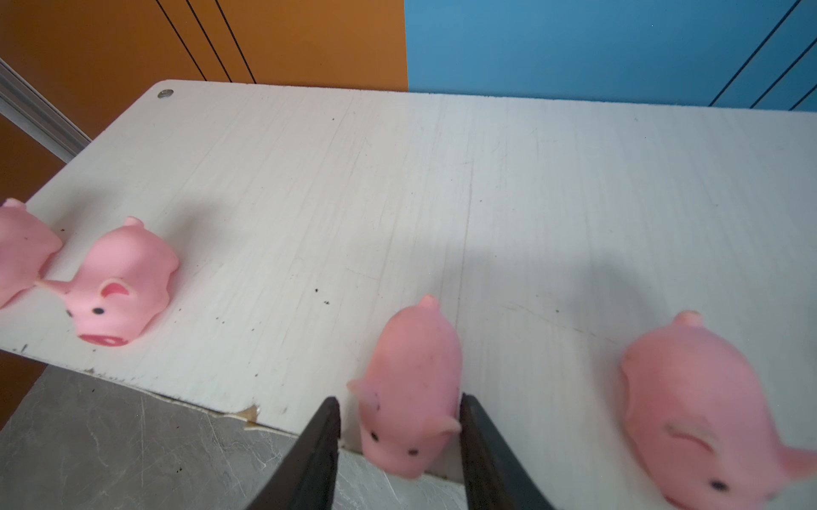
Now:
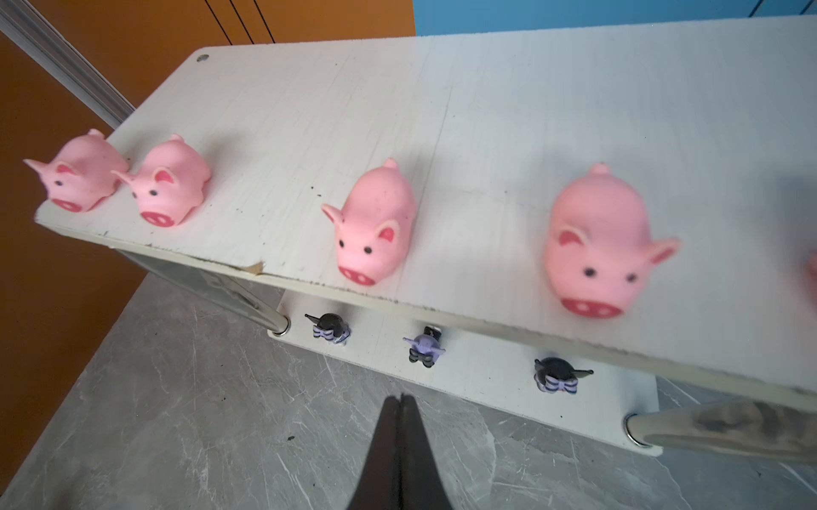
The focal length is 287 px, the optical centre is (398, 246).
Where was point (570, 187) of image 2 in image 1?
[662, 343]
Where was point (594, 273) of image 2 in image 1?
[725, 488]
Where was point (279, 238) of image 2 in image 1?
[277, 367]
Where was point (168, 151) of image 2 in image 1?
[120, 245]
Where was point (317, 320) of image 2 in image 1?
hidden
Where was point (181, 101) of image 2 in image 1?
[137, 150]
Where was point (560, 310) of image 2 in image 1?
[657, 499]
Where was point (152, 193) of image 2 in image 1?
[97, 311]
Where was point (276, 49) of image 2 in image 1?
[258, 92]
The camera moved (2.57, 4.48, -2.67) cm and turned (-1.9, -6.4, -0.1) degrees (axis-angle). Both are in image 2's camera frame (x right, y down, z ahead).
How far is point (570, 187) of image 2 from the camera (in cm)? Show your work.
In image 1: (662, 343)
Lens distortion: small
Without the rotation = (662, 343) rotated by (1.9, 6.4, 0.1) degrees = (724, 344)
Parallax in y = 344 - 187 = 157 px
Pixels from centre = 344 - 246 = 98 px
Depth = (focal length * move down - pixels from centre * move ahead) / parallax = (287 * 4.48 - 98 * (-2.67)) / 157 = (1285.76 - (-261.66)) / 157 = 1547.42 / 157 = 9.9 cm
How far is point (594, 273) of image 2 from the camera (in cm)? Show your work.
In image 1: (725, 488)
Lens distortion: small, but non-square pixels can throw off triangulation
Estimated depth: about 8.8 cm
